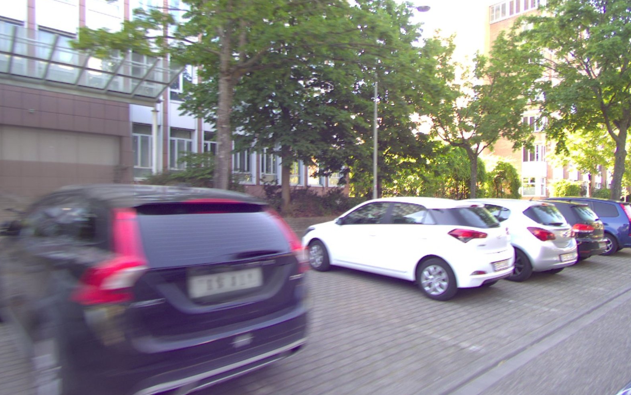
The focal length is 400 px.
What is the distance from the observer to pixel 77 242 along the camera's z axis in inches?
99.1

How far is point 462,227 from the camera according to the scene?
580 cm

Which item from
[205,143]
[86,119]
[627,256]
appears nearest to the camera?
[627,256]

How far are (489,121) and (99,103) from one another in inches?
664

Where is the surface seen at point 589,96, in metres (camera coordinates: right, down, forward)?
(9.39, -3.31, 13.88)

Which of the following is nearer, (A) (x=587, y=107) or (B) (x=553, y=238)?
(B) (x=553, y=238)

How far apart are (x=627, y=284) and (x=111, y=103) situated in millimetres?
19895

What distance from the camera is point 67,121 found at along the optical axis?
1741 centimetres

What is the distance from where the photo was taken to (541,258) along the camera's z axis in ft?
23.5

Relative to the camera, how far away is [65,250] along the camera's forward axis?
250cm

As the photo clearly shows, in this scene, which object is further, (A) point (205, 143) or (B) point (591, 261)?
(A) point (205, 143)

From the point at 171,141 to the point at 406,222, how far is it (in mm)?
17663

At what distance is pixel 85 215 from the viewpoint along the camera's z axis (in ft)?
8.81

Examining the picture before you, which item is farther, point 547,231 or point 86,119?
point 86,119

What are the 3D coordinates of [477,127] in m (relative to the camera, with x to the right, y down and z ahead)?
(6.92, -2.88, 17.18)

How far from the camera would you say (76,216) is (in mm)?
2730

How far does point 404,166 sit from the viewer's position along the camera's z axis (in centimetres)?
2326

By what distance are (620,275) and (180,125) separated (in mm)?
19038

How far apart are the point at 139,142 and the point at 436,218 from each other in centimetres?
1747

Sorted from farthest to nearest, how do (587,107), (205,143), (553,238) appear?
(205,143) > (587,107) > (553,238)

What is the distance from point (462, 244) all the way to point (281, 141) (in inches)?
342

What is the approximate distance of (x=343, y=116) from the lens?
1376 cm

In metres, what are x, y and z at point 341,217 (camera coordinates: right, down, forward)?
(0.48, 0.36, 7.28)
